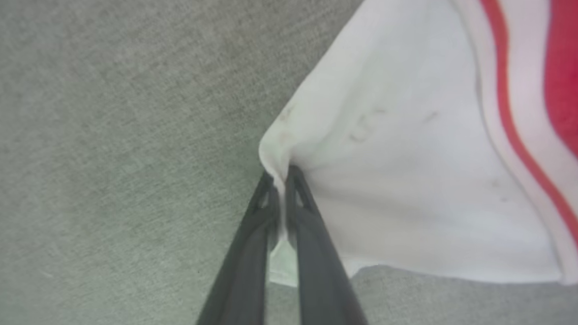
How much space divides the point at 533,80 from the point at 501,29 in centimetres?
2.2

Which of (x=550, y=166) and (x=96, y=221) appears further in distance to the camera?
(x=96, y=221)

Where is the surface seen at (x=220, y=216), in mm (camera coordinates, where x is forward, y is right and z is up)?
(104, -28, -22)

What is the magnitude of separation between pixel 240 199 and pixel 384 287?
7.8 centimetres

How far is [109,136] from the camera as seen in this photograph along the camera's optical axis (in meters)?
0.095

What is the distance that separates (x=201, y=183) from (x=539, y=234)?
143 millimetres

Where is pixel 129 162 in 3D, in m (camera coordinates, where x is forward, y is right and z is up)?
(0.098, -0.062, 0.000)

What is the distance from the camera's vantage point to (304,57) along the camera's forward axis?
0.080 m

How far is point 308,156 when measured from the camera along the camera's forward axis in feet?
0.306

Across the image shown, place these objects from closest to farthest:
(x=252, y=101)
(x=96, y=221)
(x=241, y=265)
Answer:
(x=241, y=265) < (x=252, y=101) < (x=96, y=221)

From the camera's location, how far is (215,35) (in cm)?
8.0

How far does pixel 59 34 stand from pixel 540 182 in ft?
0.611

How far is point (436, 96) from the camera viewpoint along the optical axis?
8.3 cm

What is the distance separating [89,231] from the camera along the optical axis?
11.2cm

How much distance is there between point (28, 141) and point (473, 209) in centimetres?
18.3

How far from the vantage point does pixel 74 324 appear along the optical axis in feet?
0.459

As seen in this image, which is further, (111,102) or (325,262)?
(111,102)

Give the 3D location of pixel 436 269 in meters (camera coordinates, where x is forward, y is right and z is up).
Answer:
(0.110, 0.066, -0.048)

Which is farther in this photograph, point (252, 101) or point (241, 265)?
point (252, 101)

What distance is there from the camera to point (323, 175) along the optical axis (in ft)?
0.316

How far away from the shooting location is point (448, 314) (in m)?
0.122

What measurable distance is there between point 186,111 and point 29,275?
0.134 m

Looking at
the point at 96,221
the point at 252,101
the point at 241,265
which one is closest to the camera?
the point at 241,265
